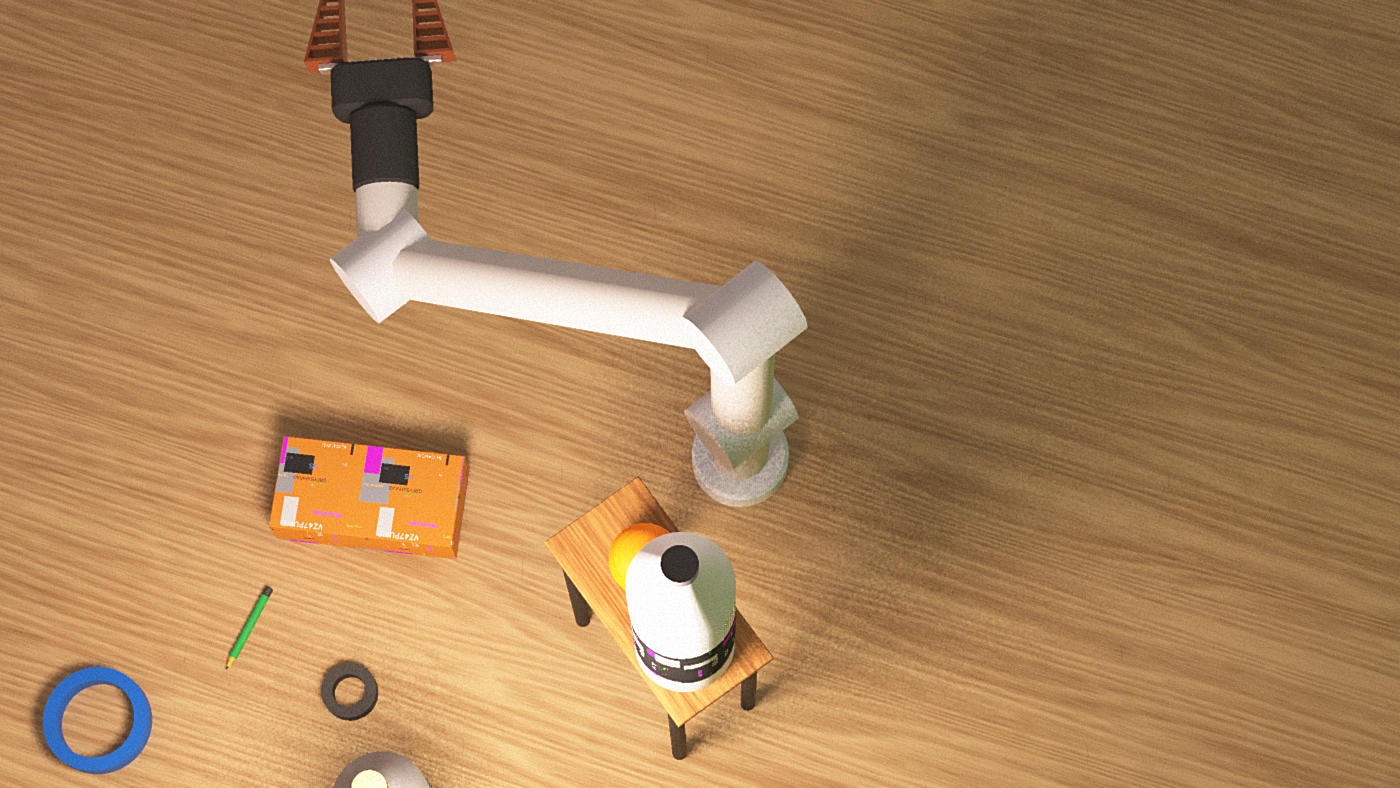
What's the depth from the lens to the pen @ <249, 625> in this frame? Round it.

I'd estimate 2.7 metres.

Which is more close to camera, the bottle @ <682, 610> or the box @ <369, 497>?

the bottle

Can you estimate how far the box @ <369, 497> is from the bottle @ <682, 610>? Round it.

About 0.6 metres, straight-line.

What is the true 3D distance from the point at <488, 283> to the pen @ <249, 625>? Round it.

Roughly 0.5 metres.

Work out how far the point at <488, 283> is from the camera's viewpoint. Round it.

It's roughly 2.4 metres from the lens.

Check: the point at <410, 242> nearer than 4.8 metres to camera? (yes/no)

yes

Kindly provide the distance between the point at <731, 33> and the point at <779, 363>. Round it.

The distance is about 0.4 metres.

